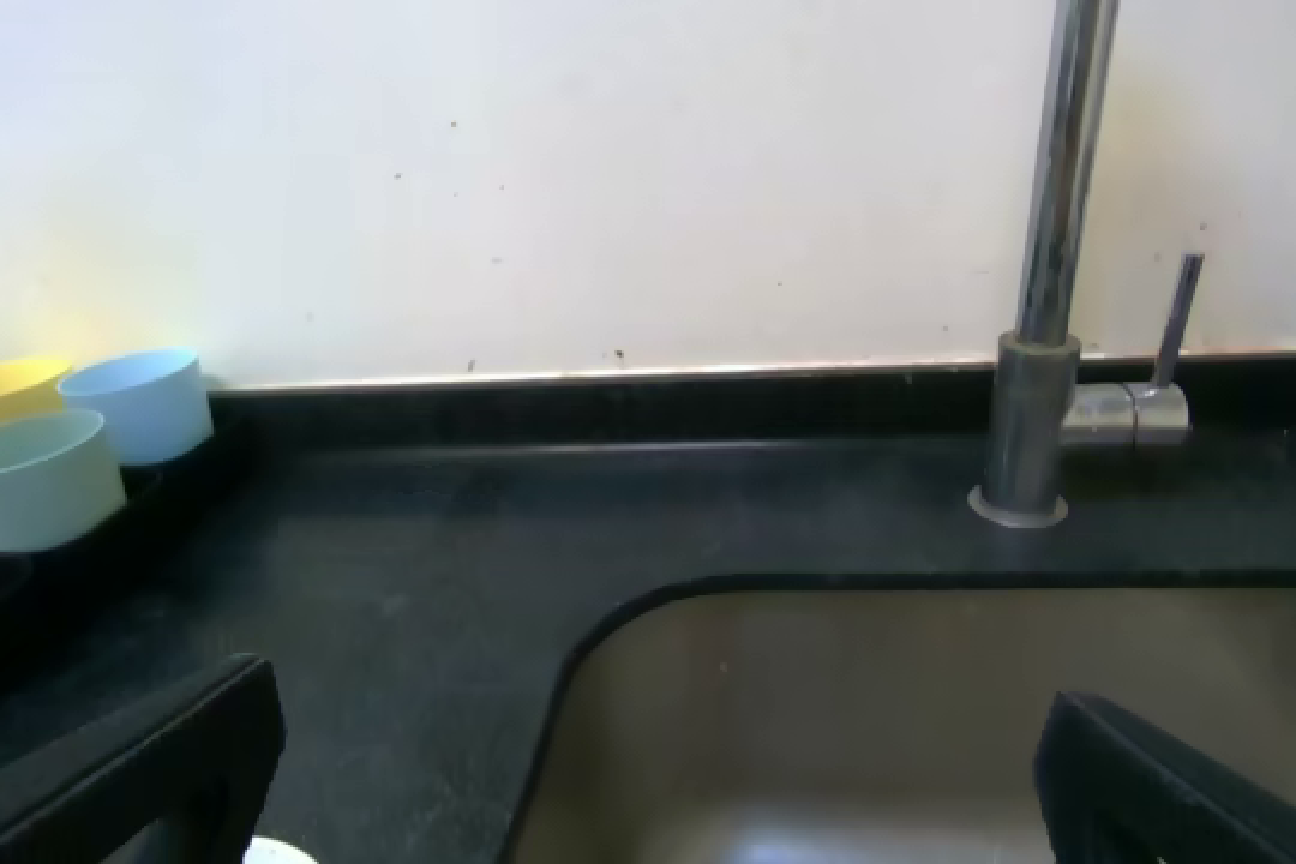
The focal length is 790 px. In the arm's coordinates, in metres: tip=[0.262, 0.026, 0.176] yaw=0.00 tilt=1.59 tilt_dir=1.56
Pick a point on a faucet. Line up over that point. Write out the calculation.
Faucet: pixel (1057, 265)
Where the gripper would land: below the image
Offset right in the image ≈ 0.171 m
Offset up in the image ≈ 0.276 m
Image right, in the arm's axes = (cos(yaw), sin(yaw)) = (cos(0.00), sin(0.00)) = (1.000, 0.000)
Image up, in the arm's axes = (-sin(yaw), cos(yaw)) = (0.000, 1.000)
Move = offset right × image right + offset up × image up = 0.171 × (1.000, 0.000) + 0.276 × (0.000, 1.000) = (0.171, 0.276) m
Target = tip + move = (0.262, 0.026) + (0.171, 0.276) = (0.433, 0.302) m
Length of the move = √(0.171² + 0.276²) = 0.325 m
Lined up already (within 0.02 m)? 0.325 ≥ 0.02, so no
